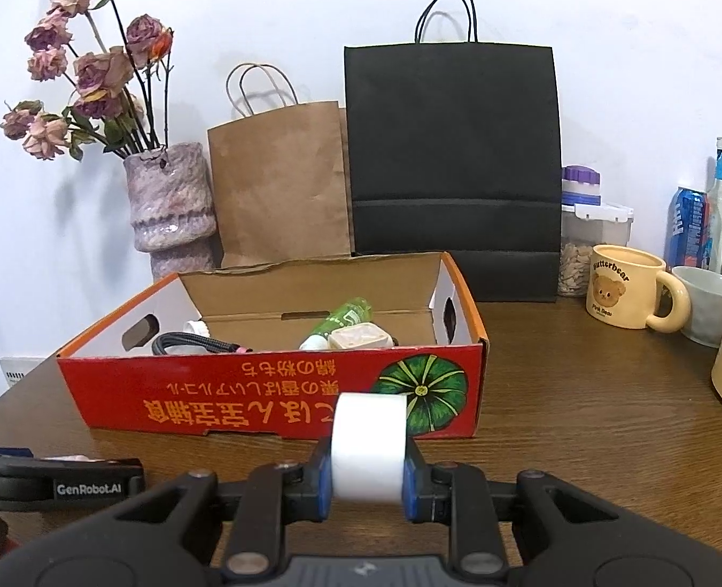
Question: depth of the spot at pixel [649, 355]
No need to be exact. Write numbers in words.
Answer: Thirty-two centimetres.

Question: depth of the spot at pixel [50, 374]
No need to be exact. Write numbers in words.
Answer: Thirty-eight centimetres.

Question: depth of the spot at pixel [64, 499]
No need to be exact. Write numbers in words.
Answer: Fourteen centimetres.

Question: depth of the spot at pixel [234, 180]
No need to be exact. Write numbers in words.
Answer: Fifty-five centimetres.

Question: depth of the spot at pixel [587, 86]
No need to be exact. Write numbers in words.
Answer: Forty-seven centimetres.

